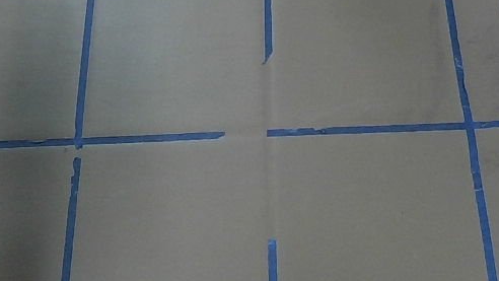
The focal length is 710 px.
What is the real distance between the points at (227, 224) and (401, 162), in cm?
22.3
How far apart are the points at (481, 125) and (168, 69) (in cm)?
40.3
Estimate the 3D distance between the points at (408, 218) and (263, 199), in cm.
17.2
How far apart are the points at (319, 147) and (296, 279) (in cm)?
16.7
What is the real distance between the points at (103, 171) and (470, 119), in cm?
45.6
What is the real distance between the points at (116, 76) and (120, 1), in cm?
11.9
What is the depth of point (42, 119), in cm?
90.7
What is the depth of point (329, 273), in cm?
80.6
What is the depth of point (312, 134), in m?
0.877
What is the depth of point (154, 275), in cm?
81.9
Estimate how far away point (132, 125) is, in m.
0.898
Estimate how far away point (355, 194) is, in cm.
84.3
